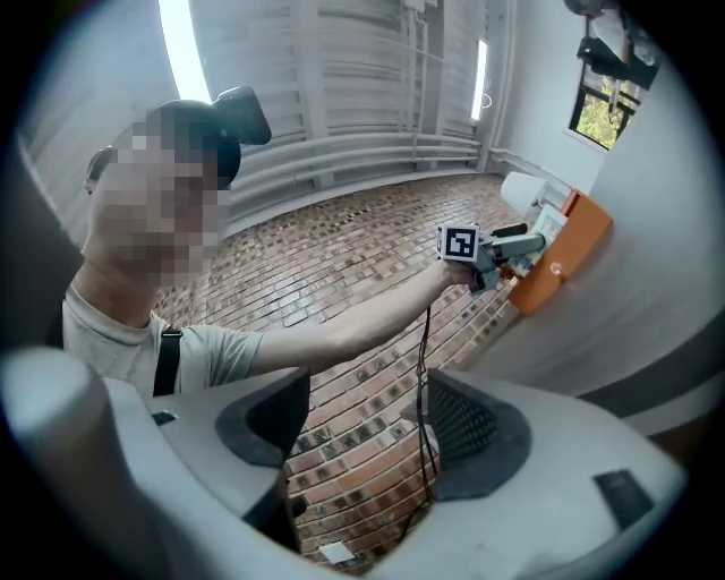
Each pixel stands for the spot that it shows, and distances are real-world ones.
The vector from the point at (433, 147) to the point at (394, 202) has a length of 3.7 ft.
When the point at (334, 415) and the point at (401, 212) are compared by camera distance, the farther is the point at (401, 212).
The direct distance between the point at (401, 212) and the point at (367, 170) works out to 2.7 ft.
The estimated depth of the point at (394, 202) from the camera is 4.3 ft.
The distance from the point at (334, 415) to the point at (435, 172) is 8.3 ft.
